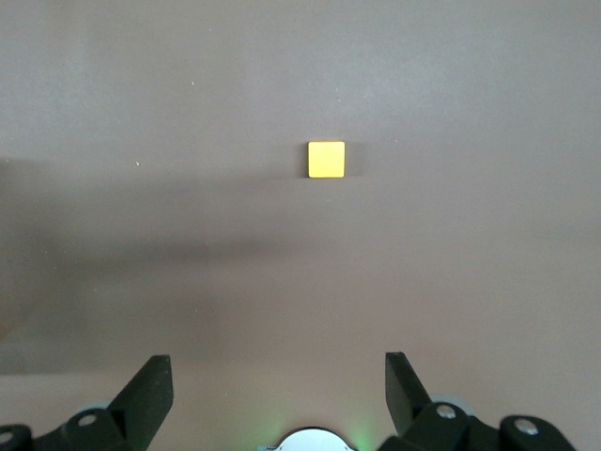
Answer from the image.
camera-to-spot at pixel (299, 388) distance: 0.67 meters
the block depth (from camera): 0.53 meters
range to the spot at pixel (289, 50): 0.52 meters
